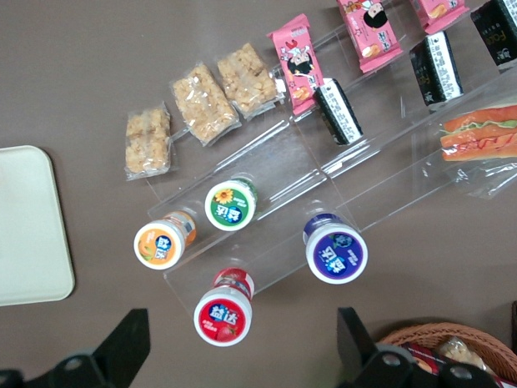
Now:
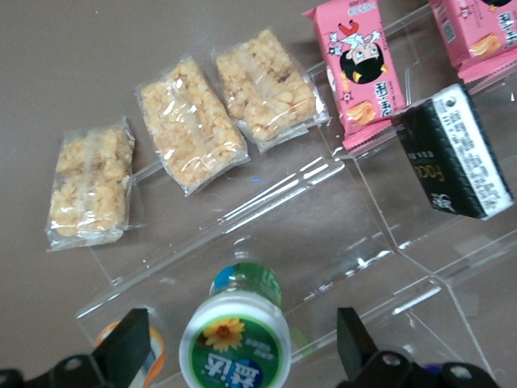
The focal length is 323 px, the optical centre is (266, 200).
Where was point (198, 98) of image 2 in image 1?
[207, 88]
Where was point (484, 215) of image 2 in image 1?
[348, 142]
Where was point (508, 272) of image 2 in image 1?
[406, 190]
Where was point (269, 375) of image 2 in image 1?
[244, 214]
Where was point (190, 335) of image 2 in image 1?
[209, 196]
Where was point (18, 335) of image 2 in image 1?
[105, 239]
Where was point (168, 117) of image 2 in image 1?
[190, 100]
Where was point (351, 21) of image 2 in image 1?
[293, 40]
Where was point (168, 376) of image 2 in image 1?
[197, 243]
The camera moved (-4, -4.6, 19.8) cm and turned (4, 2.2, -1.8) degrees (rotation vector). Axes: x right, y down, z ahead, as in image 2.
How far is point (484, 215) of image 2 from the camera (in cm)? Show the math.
In image 1: (348, 142)
Lens distortion: small
Without the rotation = (348, 142) rotated by (-4, -2.2, 1.8) degrees = (336, 168)
Shift in x = 336 − 484 = -148 px
Pixels from centre = 336 − 266 = 70 px
Depth = (focal length × move right − pixels from centre × move ahead) ÷ shift = (323 × (-4) − 70 × 19.8) ÷ (-148) = (-1292 − 1386) ÷ (-148) = -2678 ÷ (-148) = 18.1 cm
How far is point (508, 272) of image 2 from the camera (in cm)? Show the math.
In image 1: (406, 190)
Lens distortion: small
Without the rotation = (406, 190) rotated by (-4, -2.2, 1.8) degrees = (391, 217)
Shift in x = 391 − 508 = -117 px
Pixels from centre = 391 − 266 = 125 px
Depth = (focal length × move right − pixels from centre × move ahead) ÷ shift = (323 × (-4) − 125 × 19.8) ÷ (-117) = (-1292 − 2475) ÷ (-117) = -3767 ÷ (-117) = 32.2 cm
